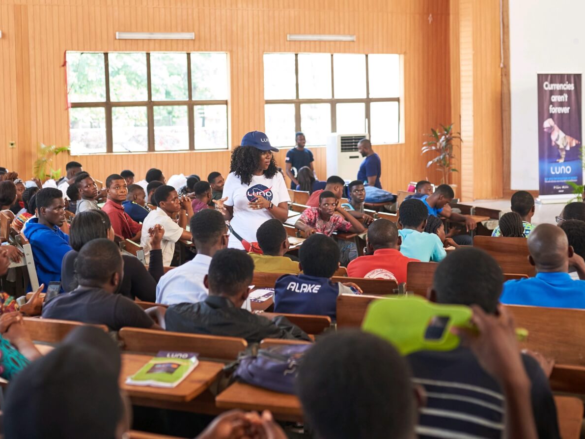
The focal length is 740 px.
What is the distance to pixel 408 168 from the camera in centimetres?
1555

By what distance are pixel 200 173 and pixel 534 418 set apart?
1227 cm

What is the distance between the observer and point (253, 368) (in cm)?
248

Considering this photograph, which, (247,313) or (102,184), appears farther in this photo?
(102,184)

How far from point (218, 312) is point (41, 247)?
2523 millimetres

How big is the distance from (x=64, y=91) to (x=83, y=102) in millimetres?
391

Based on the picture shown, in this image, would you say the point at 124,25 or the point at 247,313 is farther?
the point at 124,25

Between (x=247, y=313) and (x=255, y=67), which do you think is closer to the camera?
(x=247, y=313)

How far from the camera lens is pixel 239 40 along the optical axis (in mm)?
13843

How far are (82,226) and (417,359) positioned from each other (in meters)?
2.88

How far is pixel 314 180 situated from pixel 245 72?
2.94m

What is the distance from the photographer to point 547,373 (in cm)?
230

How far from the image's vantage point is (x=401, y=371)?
1.33 m

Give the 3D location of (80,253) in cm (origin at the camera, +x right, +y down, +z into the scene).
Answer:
(-92, 15, 319)

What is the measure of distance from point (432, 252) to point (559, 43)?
9.41 meters

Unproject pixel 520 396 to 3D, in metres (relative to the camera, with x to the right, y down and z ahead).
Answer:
(0.47, 0.36, 1.55)

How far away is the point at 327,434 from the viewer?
133 centimetres

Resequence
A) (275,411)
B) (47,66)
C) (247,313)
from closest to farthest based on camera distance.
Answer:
1. (275,411)
2. (247,313)
3. (47,66)

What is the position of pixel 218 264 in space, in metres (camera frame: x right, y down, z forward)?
(-0.30, 0.18, 2.99)

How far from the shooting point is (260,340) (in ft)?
9.67

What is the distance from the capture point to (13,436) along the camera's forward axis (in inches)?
48.9

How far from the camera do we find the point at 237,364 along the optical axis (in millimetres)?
2642

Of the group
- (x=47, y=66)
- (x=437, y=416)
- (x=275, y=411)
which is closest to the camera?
(x=437, y=416)
